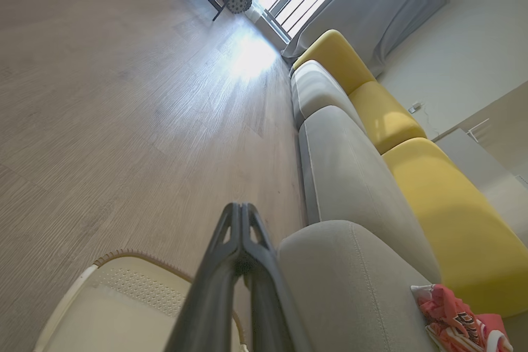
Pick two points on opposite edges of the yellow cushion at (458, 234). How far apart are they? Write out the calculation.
Actual size: about 110.6 cm
Endpoints: (390, 150), (522, 311)
Size in the image = sqrt((522 - 390)^2 + (311 - 150)^2) = 208 px
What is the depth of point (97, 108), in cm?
70.9
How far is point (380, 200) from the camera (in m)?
0.968
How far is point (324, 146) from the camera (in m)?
1.377
